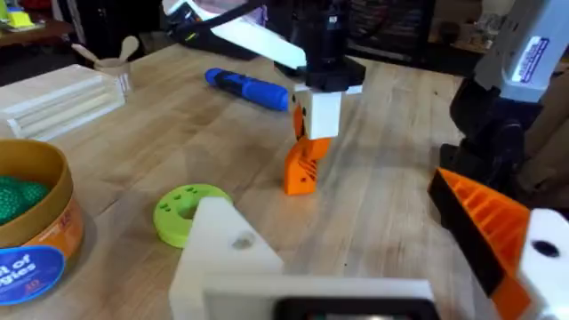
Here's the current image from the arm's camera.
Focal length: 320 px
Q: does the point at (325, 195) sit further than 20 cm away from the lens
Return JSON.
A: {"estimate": true}
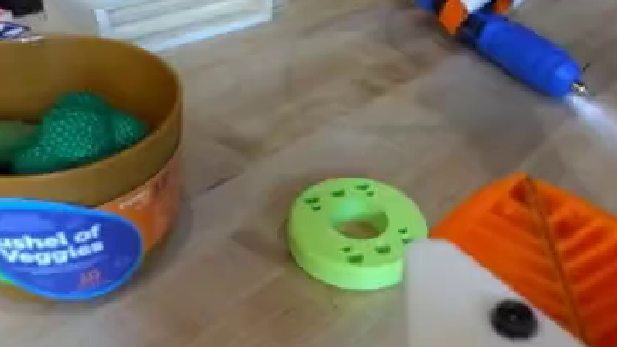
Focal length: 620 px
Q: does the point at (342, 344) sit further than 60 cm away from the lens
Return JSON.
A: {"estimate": false}
